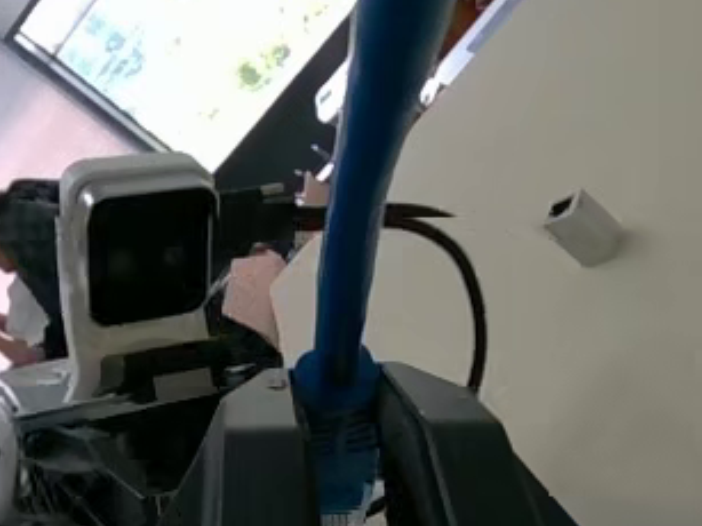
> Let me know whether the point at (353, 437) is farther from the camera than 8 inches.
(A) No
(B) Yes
(A)
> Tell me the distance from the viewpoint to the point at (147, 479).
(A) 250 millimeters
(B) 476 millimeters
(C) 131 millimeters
(A)
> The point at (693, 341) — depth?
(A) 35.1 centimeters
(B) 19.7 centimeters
(A)
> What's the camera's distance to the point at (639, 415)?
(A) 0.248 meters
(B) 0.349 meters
(B)
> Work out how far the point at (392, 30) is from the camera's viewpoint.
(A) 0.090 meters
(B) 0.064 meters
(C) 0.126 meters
(B)
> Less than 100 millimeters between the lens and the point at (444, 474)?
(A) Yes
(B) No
(A)
